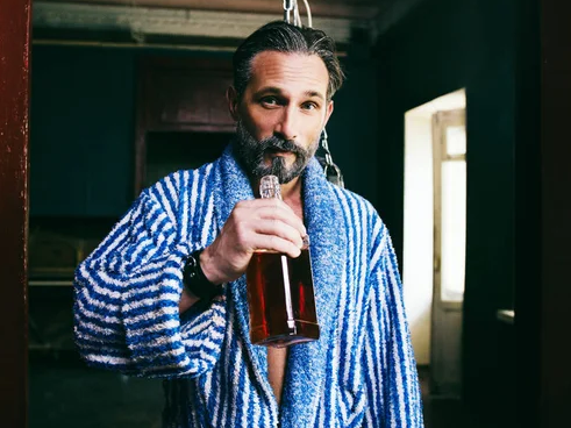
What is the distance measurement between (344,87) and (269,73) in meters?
4.95

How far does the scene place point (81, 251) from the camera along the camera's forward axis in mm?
6133

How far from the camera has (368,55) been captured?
6.15 m

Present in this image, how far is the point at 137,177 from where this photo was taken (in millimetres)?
5939

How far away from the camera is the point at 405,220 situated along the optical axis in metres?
5.46

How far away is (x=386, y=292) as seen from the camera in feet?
4.56

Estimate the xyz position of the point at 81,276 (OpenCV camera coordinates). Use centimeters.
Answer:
(-37, 11, 117)

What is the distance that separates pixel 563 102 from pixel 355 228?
577 mm

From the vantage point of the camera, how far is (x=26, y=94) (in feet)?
4.56

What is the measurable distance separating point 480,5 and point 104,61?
348cm

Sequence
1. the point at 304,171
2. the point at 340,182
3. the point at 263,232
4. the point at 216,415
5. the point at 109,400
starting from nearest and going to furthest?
1. the point at 263,232
2. the point at 216,415
3. the point at 304,171
4. the point at 340,182
5. the point at 109,400

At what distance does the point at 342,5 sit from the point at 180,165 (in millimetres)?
2589

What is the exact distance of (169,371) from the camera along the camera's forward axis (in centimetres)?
108

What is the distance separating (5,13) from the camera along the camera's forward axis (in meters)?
1.37

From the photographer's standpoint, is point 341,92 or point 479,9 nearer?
point 479,9

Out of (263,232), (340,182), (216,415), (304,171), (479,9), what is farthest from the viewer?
(479,9)

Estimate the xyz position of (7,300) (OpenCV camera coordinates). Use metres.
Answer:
(-0.60, 0.19, 1.37)

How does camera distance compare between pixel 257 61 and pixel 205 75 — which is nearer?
pixel 257 61

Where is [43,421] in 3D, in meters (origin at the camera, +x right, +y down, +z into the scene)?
(-1.65, 1.42, 4.36)

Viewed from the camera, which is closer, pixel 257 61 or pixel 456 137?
pixel 257 61

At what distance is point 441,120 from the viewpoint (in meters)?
5.40

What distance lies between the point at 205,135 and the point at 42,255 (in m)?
2.03

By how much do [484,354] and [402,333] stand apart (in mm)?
3092
